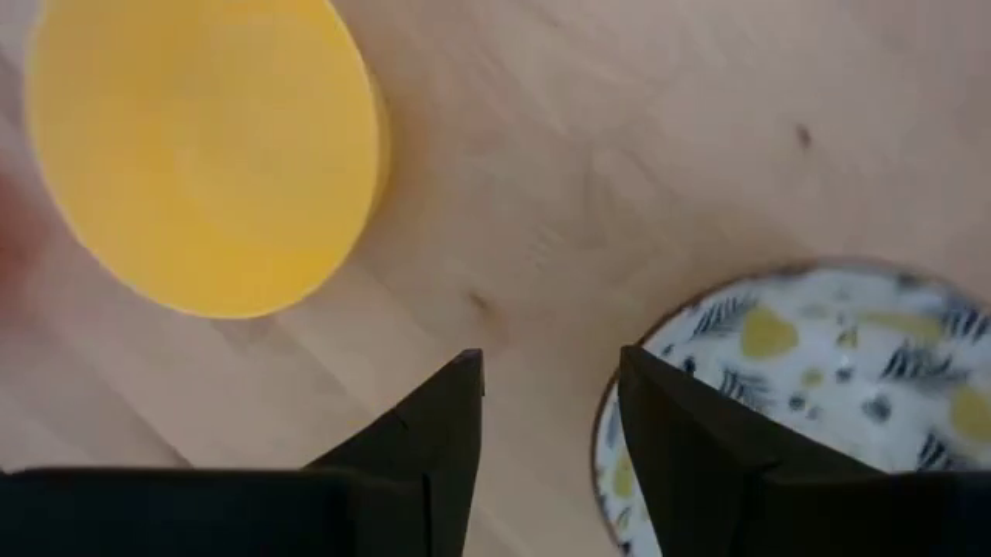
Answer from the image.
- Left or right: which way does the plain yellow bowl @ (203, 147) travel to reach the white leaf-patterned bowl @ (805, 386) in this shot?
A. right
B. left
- A.
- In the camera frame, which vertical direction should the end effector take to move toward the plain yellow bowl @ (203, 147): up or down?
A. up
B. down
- A.
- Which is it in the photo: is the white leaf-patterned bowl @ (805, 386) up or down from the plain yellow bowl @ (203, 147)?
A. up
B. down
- B.
